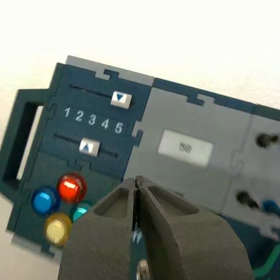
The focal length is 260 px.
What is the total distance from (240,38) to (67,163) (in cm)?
26.1

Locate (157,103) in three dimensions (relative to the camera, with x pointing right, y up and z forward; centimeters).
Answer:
(1.6, 3.6, 25.8)

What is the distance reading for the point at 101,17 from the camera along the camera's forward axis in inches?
14.15

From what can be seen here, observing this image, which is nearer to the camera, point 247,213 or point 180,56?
point 247,213

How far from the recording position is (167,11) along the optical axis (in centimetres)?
34.7

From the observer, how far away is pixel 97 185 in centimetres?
26.1

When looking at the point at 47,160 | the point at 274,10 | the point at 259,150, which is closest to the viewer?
the point at 259,150

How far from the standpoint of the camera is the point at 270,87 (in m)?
0.326

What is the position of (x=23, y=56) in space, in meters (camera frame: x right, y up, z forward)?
(-0.174, 0.126, 0.373)

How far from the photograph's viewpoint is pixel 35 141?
0.897ft

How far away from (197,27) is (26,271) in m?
0.415

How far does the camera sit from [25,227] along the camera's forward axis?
0.886 ft

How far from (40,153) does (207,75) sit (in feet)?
0.741

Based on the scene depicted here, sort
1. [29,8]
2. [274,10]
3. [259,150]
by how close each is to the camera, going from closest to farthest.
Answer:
[259,150] < [274,10] < [29,8]

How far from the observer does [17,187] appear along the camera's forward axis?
28.0cm

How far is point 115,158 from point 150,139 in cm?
4.0

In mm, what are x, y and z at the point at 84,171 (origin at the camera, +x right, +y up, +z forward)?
(-58, -33, 264)

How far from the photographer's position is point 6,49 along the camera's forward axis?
0.378m

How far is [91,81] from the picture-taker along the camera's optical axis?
10.52 inches

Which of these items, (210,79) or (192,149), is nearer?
(192,149)

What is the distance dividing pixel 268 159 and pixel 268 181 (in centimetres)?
2.0

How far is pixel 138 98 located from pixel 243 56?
0.528 ft

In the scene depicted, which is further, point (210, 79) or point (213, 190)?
point (210, 79)
